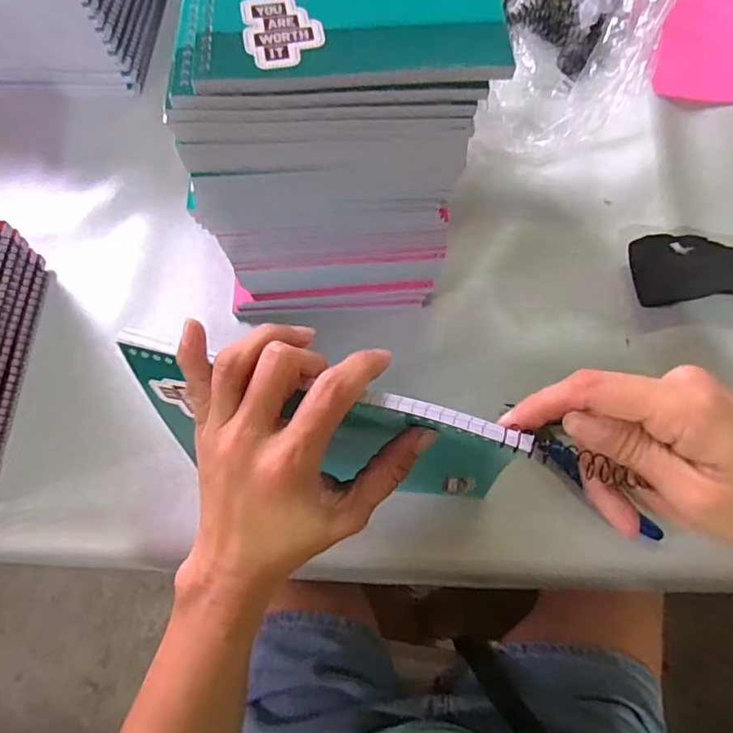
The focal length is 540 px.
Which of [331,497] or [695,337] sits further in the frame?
[695,337]

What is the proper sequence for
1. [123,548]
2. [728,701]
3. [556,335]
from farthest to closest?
[728,701] → [556,335] → [123,548]

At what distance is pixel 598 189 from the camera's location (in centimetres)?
44.9

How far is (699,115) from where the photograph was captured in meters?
0.46

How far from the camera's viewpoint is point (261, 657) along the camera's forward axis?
47.5 centimetres

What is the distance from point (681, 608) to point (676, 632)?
5.2 cm

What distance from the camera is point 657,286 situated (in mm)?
400

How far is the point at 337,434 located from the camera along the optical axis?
26.5cm

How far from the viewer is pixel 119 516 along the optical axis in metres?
0.37

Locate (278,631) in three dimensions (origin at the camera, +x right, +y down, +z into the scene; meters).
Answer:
(-0.078, 0.236, 0.486)

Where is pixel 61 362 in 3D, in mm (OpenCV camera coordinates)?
(-230, -3, 415)

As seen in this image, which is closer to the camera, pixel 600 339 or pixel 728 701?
pixel 600 339

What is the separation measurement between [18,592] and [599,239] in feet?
3.93

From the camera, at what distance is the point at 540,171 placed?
45.9 cm

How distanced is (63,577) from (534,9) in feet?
3.96

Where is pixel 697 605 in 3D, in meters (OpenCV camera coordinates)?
(0.652, 0.470, 1.033)

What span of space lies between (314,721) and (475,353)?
12.53 inches

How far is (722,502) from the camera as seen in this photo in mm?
193

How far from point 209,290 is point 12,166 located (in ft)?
0.75

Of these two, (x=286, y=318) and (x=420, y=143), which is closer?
(x=420, y=143)

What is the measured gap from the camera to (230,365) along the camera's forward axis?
0.760 ft

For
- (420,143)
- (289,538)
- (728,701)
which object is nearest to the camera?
(289,538)

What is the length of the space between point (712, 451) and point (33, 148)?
57.8 cm
